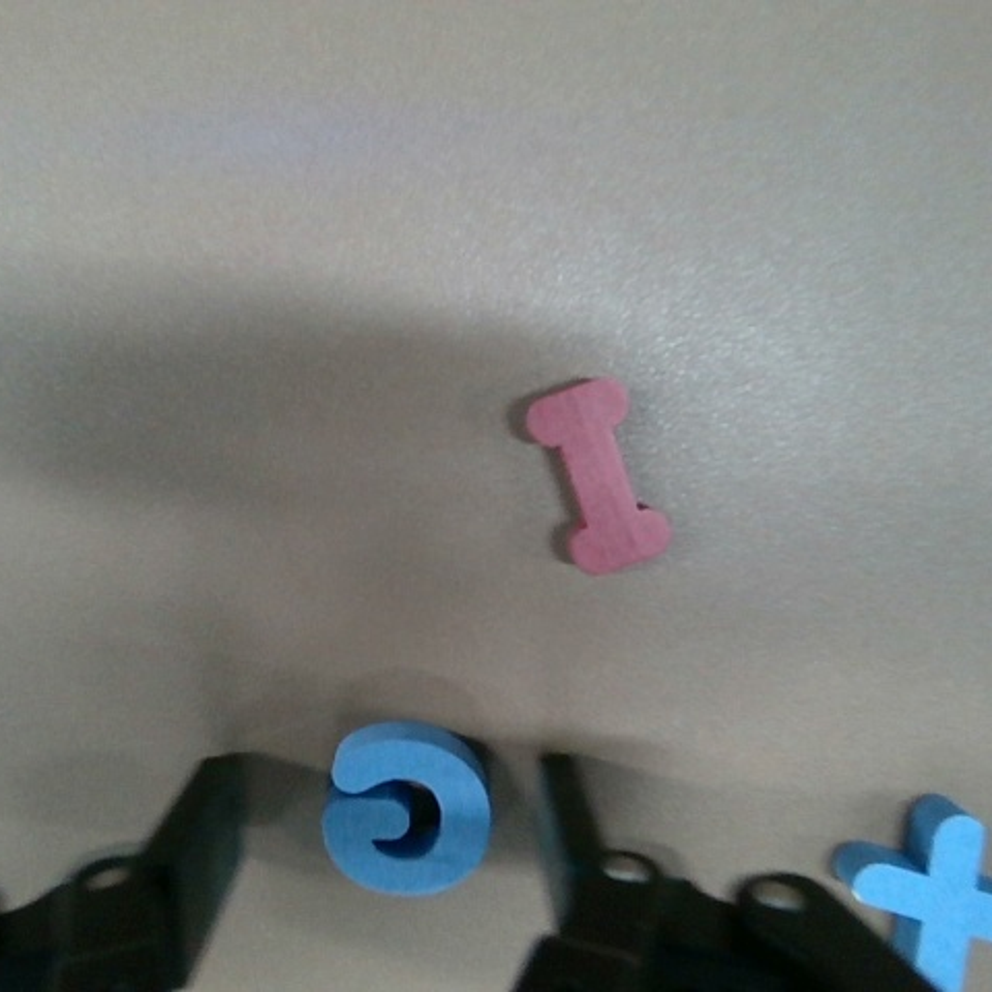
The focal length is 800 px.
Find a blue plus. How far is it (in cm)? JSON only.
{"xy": [947, 893], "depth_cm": 14.0}
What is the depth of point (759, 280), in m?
0.133
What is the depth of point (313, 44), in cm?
13.0
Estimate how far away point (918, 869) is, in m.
0.142
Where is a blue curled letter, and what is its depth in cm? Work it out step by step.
Pixel: (408, 807)
Opposite edges: (392, 893), (426, 725)
Size in the image = √((426 - 392)² + (893 - 725)²) = 171 px
True size ≈ 3.1 cm
Distance = focal length × true size / size in the image = 800 × 3.1 / 171 = 14.5 cm
